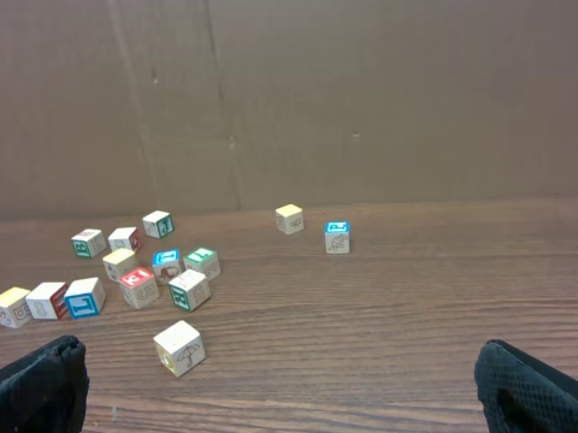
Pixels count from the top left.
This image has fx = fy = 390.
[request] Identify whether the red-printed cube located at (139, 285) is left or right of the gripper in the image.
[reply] Left.
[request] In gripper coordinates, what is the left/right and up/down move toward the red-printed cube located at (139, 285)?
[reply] 16.8 centimetres to the left, then 17.7 centimetres down.
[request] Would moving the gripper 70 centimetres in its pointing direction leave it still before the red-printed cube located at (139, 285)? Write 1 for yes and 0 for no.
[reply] 0
